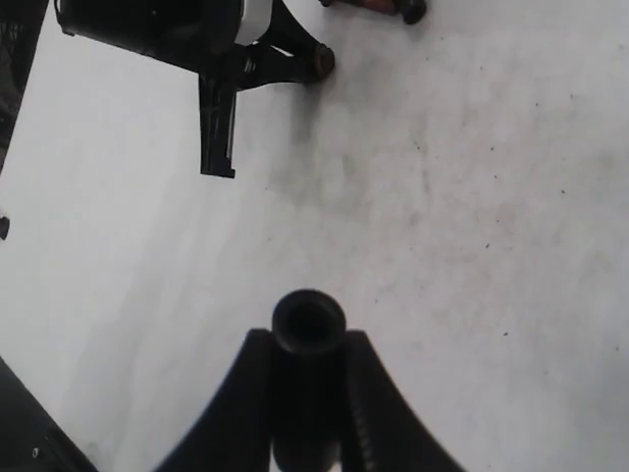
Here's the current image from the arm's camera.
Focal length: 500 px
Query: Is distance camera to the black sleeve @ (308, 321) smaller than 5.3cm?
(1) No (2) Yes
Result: (1)
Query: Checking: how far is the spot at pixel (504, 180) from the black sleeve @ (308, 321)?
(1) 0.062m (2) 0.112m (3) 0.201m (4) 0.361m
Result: (3)
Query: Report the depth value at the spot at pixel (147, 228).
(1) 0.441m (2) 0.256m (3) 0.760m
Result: (1)
